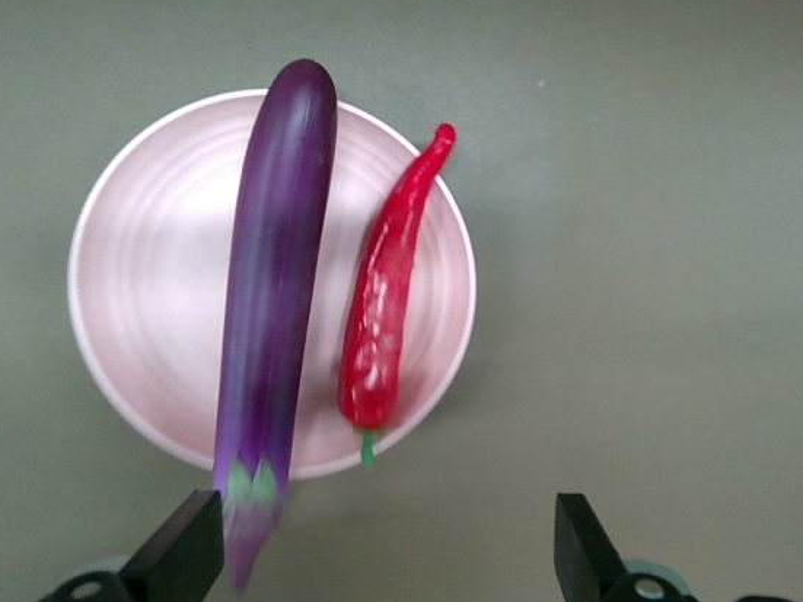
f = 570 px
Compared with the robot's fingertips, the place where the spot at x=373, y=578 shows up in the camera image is lower.
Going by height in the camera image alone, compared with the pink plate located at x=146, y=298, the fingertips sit lower.
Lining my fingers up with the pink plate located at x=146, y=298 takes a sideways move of 13.3 cm left.
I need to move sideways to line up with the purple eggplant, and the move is 5.8 cm left.
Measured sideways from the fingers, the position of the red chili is 1.0 cm left.
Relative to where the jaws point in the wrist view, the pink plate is 4.8 cm up.
